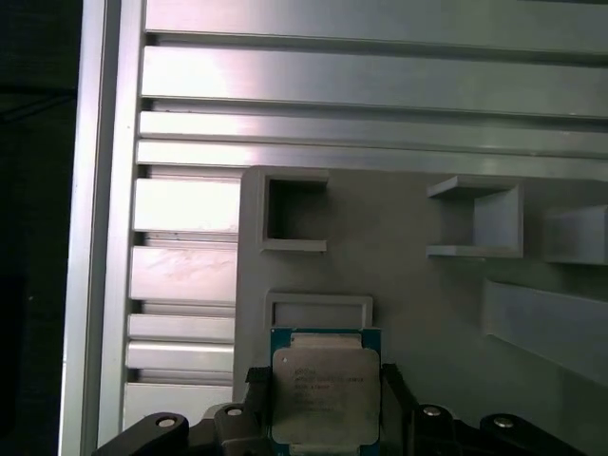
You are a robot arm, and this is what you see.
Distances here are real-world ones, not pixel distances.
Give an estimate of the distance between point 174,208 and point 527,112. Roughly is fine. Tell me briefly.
About 9 in.
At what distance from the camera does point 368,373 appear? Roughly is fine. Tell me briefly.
6 in, roughly.
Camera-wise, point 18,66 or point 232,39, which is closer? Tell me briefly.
Point 232,39 is closest.
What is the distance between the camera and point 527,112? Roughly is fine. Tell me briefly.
The depth is 9 in.
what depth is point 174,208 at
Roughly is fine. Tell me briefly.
About 9 in from the camera.
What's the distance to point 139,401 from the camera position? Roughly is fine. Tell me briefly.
9 in from the camera.
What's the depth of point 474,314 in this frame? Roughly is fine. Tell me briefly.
8 in from the camera.
